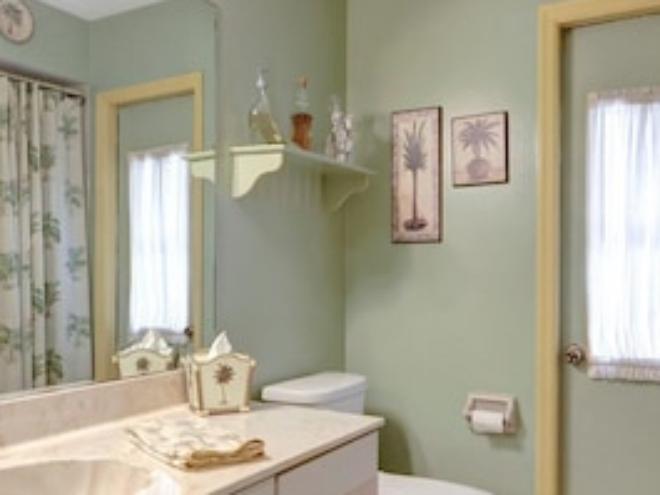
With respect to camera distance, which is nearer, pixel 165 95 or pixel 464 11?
pixel 165 95

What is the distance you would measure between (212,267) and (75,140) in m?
0.57

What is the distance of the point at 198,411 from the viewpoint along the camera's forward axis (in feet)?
5.62

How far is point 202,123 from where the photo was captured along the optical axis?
1.93 m

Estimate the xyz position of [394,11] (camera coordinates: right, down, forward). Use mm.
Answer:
(255, -924, 2582)

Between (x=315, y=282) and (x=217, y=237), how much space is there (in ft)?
1.85

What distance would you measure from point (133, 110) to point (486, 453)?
1.68 m

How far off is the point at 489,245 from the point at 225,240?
97 cm

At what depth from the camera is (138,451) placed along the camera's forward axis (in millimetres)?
1329

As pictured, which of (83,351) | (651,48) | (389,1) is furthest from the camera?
(389,1)

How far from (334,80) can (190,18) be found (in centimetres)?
81

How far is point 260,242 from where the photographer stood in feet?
7.10

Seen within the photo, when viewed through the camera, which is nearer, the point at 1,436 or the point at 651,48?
the point at 1,436

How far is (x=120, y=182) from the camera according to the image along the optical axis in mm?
1669

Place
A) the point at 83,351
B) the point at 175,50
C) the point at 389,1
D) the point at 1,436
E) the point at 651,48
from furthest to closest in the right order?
the point at 389,1
the point at 651,48
the point at 175,50
the point at 83,351
the point at 1,436

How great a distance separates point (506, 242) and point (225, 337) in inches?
43.1

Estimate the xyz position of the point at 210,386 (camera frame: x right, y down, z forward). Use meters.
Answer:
(-0.33, 0.39, 1.72)

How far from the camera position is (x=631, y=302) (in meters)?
2.15

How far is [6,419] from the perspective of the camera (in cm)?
133

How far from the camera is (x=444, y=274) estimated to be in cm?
242

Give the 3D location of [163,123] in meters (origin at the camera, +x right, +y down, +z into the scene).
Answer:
(-0.47, -0.34, 1.79)

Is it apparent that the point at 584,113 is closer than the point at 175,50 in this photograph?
No

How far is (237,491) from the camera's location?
1.16 metres
